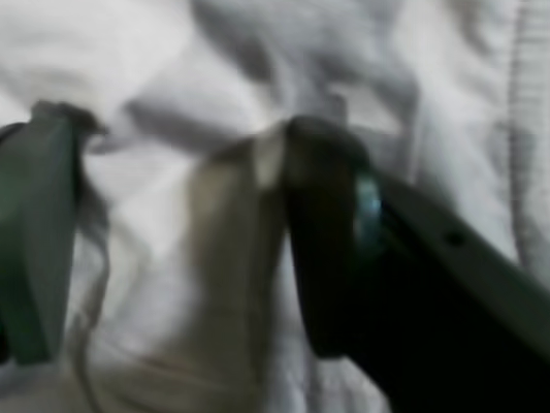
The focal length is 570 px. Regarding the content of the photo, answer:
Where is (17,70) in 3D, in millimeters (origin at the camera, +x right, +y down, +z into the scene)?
(-47, -25, 96)

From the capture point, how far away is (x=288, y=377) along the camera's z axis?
0.396 ft

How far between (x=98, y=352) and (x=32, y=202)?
4.5 cm

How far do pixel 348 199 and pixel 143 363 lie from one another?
0.06 metres

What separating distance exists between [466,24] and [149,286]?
0.08 metres

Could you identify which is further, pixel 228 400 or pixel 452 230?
pixel 228 400

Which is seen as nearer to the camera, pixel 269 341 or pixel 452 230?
pixel 452 230

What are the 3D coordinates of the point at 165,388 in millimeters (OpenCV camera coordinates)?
(-23, 37, 115)

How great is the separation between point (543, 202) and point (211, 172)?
0.220 ft

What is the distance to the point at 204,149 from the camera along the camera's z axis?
10.8 cm

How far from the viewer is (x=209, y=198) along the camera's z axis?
11.0cm

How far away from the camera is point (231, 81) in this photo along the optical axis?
105 millimetres

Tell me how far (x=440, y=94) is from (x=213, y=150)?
0.04 m

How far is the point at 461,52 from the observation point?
112 millimetres

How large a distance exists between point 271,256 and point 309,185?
0.85 inches

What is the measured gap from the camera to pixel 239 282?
114mm

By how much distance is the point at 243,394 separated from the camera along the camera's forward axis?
4.68 inches

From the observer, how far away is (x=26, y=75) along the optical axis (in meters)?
0.10

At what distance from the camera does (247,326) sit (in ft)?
0.38

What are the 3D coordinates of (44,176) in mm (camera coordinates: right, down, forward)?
(-36, -5, 84)
